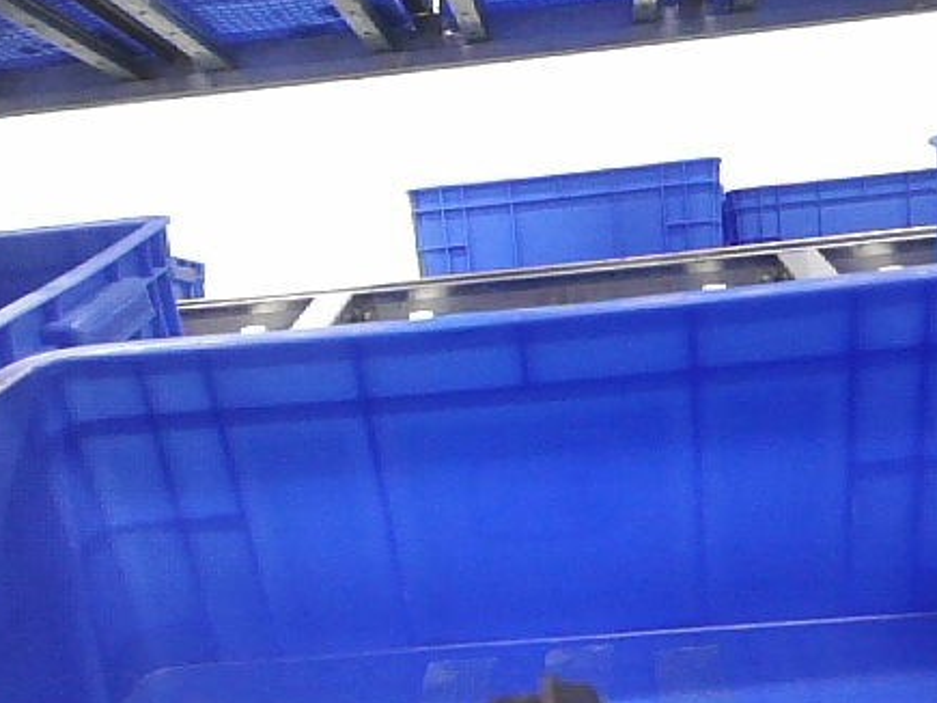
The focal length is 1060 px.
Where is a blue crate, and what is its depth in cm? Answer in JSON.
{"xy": [664, 208], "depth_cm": 147.6}
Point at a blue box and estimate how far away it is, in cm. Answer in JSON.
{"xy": [864, 542], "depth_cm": 46.9}
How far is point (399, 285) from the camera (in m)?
1.137
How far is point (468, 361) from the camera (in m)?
0.440
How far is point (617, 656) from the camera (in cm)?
48.1
